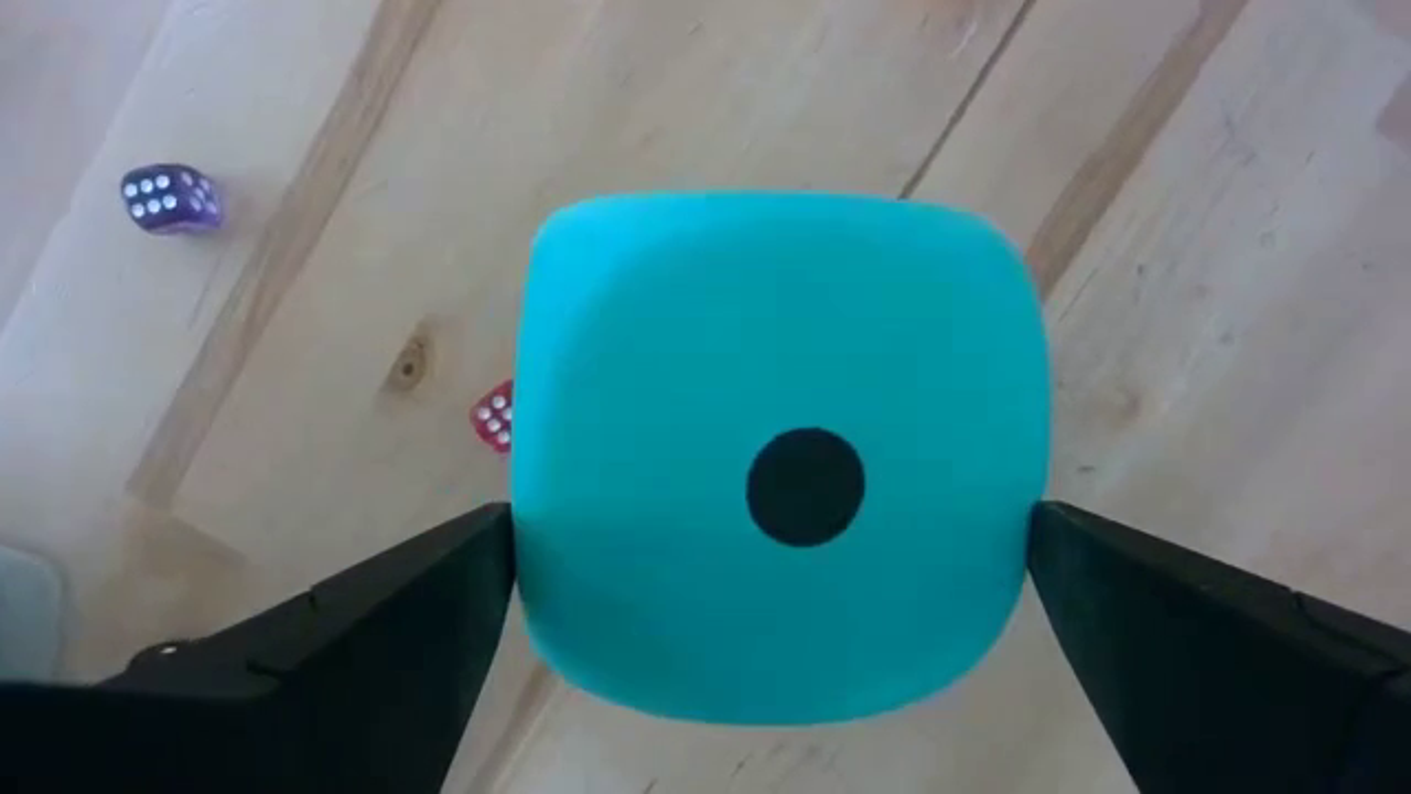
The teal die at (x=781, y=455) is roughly 7.8 centimeters across.
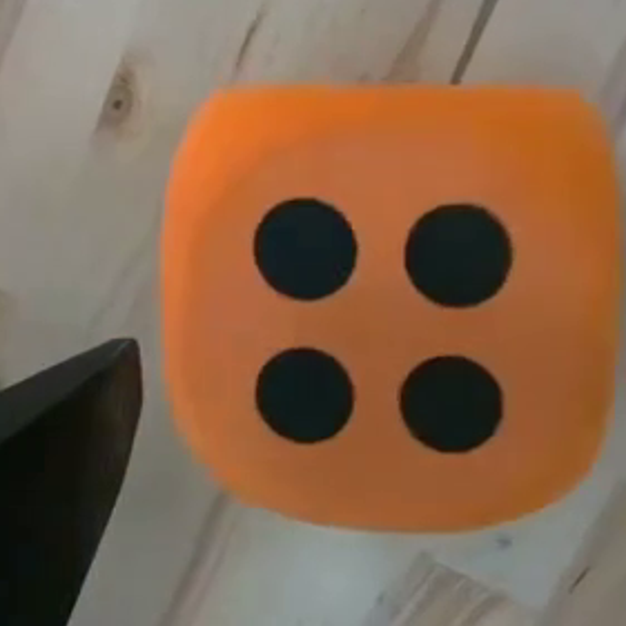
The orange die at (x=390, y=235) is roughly 7.6 centimeters across.
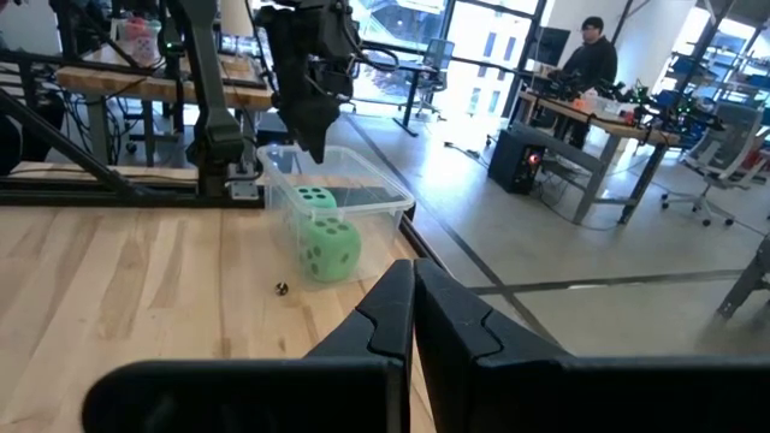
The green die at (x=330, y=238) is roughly 8.9 centimeters across.
